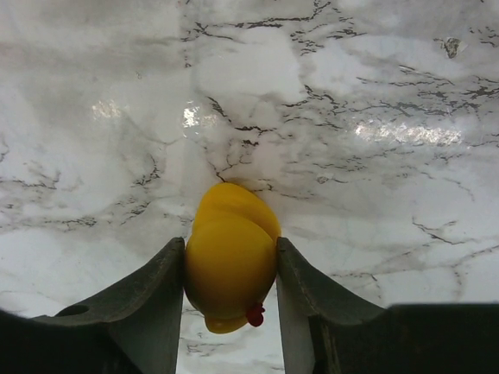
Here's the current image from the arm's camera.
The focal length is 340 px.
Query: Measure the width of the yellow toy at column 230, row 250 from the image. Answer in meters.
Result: Around 0.034 m across.
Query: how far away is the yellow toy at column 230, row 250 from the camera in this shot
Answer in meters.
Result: About 0.127 m from the camera.
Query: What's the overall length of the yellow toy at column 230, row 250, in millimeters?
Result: Roughly 62 mm.
